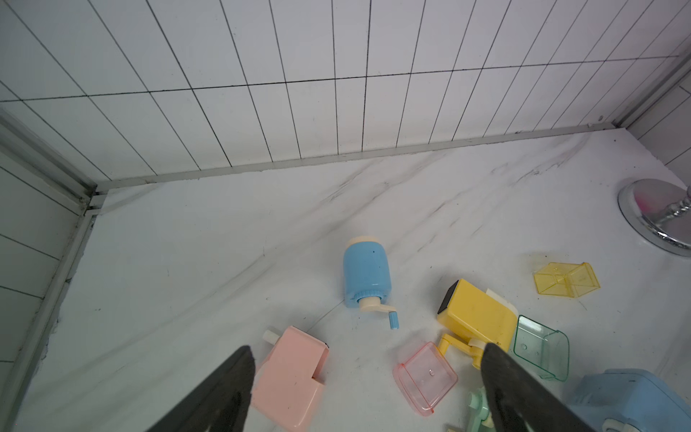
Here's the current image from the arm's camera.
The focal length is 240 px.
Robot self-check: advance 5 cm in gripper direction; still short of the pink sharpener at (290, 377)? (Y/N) Y
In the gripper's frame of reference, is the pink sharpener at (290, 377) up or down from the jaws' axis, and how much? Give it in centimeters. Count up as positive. -15.8
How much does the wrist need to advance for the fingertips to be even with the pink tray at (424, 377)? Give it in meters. 0.105
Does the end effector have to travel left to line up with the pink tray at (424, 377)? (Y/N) N
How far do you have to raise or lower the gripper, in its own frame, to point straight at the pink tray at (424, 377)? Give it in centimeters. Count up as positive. -18.6
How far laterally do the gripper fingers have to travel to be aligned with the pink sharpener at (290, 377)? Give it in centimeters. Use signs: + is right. -6.8
